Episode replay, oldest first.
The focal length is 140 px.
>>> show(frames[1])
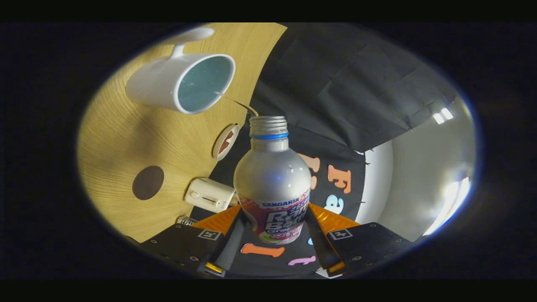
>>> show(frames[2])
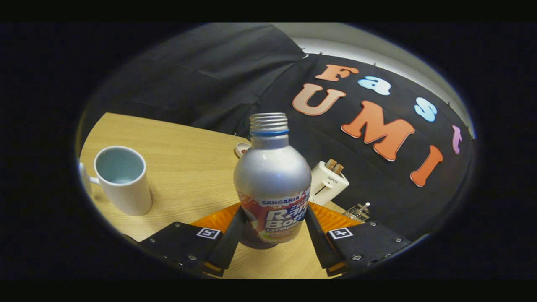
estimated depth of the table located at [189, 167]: 0.300m.
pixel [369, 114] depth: 0.573m.
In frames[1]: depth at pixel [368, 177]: 1.258m.
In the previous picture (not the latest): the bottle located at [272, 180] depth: 0.093m.
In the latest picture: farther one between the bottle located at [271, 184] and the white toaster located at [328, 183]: The white toaster.
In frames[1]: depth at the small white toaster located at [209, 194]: 0.444m.
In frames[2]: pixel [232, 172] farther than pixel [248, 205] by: 0.300m.
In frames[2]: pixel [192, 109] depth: 0.687m.
